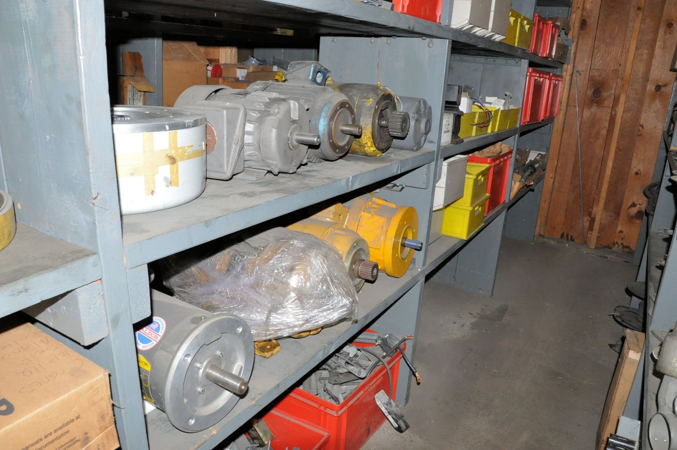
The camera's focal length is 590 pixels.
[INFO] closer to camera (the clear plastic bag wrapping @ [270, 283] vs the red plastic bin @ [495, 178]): the clear plastic bag wrapping
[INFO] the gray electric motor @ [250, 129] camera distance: 1.32 m
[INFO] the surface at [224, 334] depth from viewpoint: 1.21 m
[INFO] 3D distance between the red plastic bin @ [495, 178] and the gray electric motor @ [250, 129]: 1.57 m
